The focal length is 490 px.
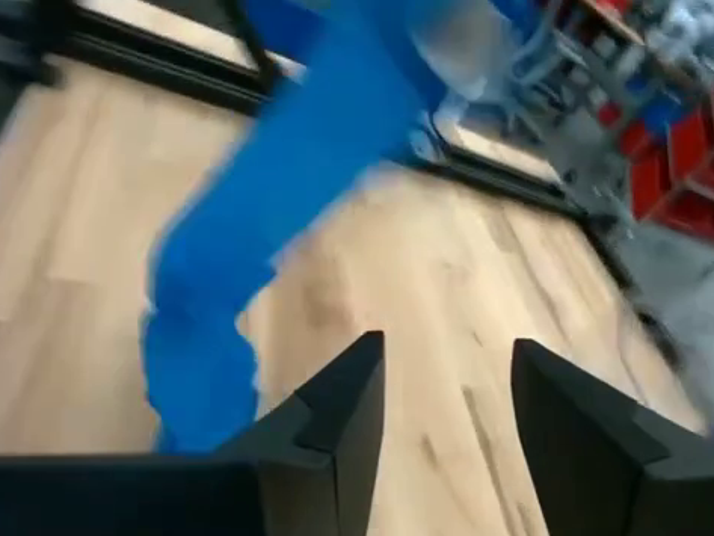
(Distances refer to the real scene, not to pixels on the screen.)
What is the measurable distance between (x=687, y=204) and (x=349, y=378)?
138.16 inches

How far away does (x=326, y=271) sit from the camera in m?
0.442

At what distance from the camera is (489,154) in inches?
30.82

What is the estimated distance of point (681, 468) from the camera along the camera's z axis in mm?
52

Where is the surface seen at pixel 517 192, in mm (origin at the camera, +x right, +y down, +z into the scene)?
(239, -112, 708)

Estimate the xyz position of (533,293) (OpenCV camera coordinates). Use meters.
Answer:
(0.212, 0.031, 0.567)

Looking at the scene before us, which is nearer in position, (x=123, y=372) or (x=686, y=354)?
(x=123, y=372)

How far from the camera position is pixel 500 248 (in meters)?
0.605

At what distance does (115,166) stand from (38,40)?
159 millimetres

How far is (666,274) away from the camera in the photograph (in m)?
3.089

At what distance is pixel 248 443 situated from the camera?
0.205ft

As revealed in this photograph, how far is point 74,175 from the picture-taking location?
394 millimetres

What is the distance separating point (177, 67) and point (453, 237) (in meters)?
0.350

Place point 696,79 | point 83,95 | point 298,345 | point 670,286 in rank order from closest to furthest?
point 298,345 < point 83,95 < point 696,79 < point 670,286

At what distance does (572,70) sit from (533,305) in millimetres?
3522

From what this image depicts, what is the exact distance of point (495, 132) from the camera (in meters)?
3.325

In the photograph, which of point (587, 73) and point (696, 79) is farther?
point (587, 73)

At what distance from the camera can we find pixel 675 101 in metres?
2.794

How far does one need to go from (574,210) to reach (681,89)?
276.9 cm

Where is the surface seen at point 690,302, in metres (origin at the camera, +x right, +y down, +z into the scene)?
(2.184, 0.227, 2.979)

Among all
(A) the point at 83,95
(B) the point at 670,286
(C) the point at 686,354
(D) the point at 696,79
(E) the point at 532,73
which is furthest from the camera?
(E) the point at 532,73

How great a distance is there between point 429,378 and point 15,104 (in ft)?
1.316
